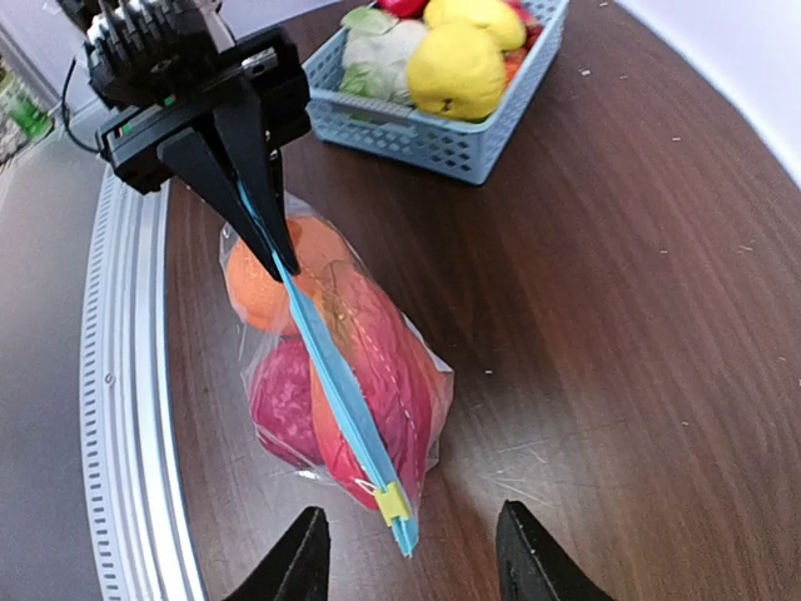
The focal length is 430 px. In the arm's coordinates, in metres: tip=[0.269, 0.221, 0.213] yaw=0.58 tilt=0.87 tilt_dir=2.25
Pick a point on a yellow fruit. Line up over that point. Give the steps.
Yellow fruit: pixel (454, 71)
Where the gripper would land: (447, 501)
Offset right in the picture ≈ 0.026 m
Offset up in the picture ≈ 0.266 m
Picture right, in the arm's axes = (cos(yaw), sin(yaw)) = (cos(0.58), sin(0.58)) = (0.836, 0.548)
Picture up, in the arm's axes = (-sin(yaw), cos(yaw)) = (-0.548, 0.836)
Move = offset right · picture right + offset up · picture up = 0.026 · (0.836, 0.548) + 0.266 · (-0.548, 0.836) = (-0.124, 0.237) m
New position = tip + move = (0.269, 0.221) + (-0.124, 0.237) = (0.145, 0.458) m
Length of the move = √((-0.124)² + 0.237²) = 0.267 m
Lined up before the move (within 0.02 m)? 0.267 ≥ 0.02, so no
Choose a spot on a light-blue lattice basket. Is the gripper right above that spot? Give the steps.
Light-blue lattice basket: pixel (463, 150)
Where the gripper would land: (447, 501)
Offset right in the picture ≈ 0.029 m
Offset up in the picture ≈ 0.268 m
Picture right, in the arm's axes = (cos(yaw), sin(yaw)) = (cos(0.58), sin(0.58)) = (0.836, 0.548)
Picture up, in the arm's axes = (-sin(yaw), cos(yaw)) = (-0.548, 0.836)
Move = offset right · picture right + offset up · picture up = 0.029 · (0.836, 0.548) + 0.268 · (-0.548, 0.836) = (-0.123, 0.240) m
New position = tip + move = (0.269, 0.221) + (-0.123, 0.240) = (0.146, 0.461) m
Length of the move = √((-0.123)² + 0.240²) = 0.270 m
Lined up (within 0.02 m)? 0.270 ≥ 0.02, so no
